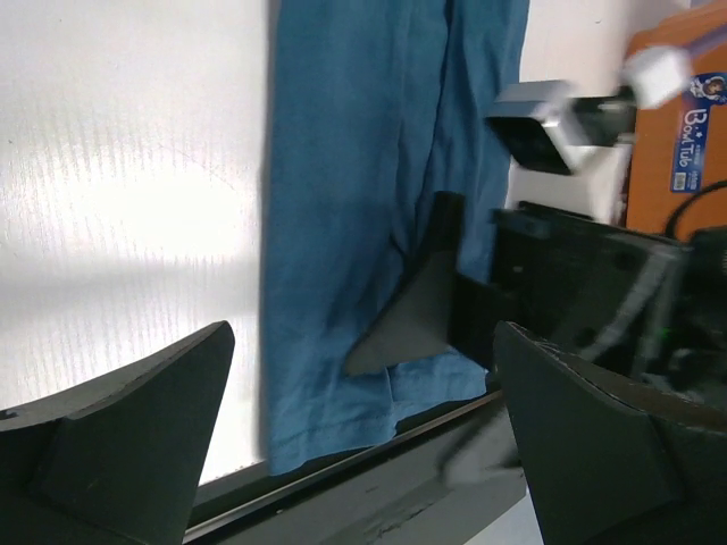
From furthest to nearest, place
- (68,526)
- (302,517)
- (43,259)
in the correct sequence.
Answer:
(302,517)
(43,259)
(68,526)

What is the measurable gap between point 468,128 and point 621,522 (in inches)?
11.52

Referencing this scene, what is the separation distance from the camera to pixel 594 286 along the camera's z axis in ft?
0.574

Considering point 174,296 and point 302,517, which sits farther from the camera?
point 302,517

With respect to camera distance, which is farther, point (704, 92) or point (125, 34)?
point (704, 92)

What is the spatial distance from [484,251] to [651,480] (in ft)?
0.959

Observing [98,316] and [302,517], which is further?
[302,517]

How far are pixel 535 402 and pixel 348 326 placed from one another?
0.176 m

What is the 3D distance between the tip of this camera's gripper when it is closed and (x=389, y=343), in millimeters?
118

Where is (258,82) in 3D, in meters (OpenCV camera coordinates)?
(-0.050, -0.103, 0.229)

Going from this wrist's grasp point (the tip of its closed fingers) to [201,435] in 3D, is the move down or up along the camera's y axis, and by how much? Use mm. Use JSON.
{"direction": "down", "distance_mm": 25}

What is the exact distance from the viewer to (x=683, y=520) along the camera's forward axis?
0.062 metres

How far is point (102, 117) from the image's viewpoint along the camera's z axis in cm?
18.9

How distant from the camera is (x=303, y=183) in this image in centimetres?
25.2

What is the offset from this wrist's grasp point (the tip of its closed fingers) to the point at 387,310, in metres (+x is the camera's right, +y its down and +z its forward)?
(0.020, 0.000, 0.108)

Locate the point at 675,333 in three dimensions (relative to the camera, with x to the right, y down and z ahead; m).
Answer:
(0.154, 0.025, 0.210)

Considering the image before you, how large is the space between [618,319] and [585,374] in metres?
0.089

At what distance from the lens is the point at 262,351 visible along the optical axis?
25.8 centimetres

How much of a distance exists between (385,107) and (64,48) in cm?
16.8

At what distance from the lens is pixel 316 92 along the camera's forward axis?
0.806ft

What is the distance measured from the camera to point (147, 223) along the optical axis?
8.15 inches

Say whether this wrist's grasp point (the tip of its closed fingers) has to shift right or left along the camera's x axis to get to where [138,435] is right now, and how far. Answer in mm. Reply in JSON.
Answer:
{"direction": "left", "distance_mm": 42}

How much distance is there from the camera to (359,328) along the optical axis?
28.6cm

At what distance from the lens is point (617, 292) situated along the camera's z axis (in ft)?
0.548

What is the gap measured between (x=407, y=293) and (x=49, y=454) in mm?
206

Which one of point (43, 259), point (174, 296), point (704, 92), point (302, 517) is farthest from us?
point (704, 92)

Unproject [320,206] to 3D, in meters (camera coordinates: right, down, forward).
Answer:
(-0.020, -0.044, 0.262)
